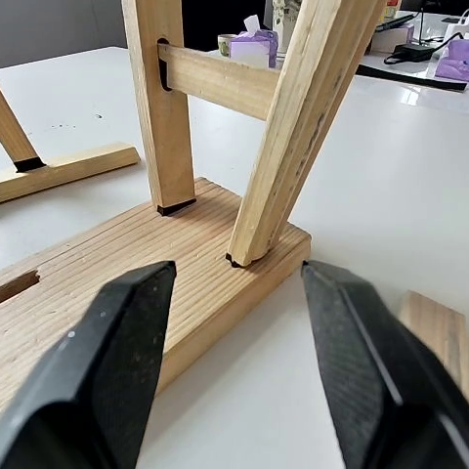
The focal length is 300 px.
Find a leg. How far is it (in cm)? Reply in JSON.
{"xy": [151, 20], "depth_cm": 17.7}
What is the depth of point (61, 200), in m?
0.289
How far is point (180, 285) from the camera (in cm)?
18.3
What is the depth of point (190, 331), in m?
0.158
